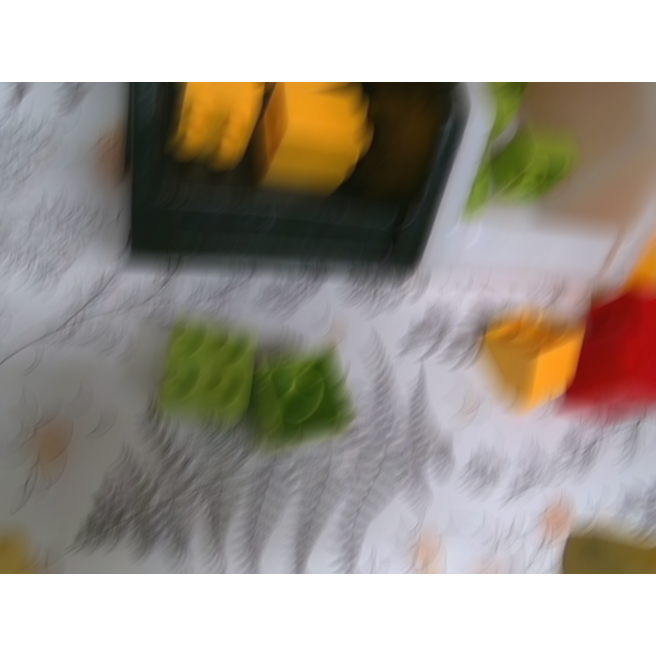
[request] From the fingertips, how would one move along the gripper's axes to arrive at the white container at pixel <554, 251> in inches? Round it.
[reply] 5 in right, then 0 in up, then 7 in forward
